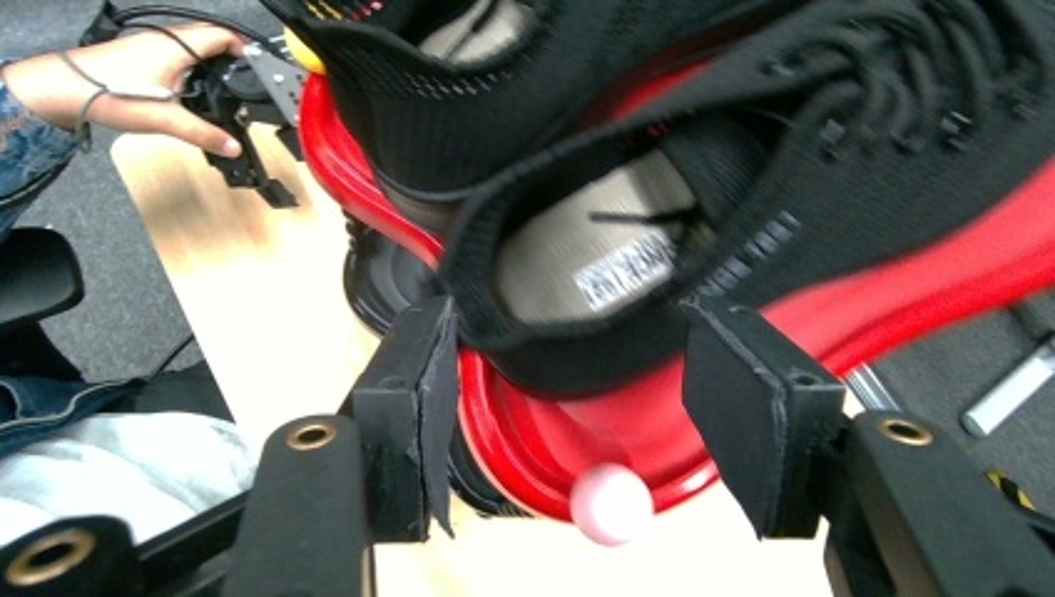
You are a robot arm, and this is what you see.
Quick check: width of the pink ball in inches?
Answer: 1.2 inches
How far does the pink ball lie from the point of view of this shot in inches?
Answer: 8.2 inches
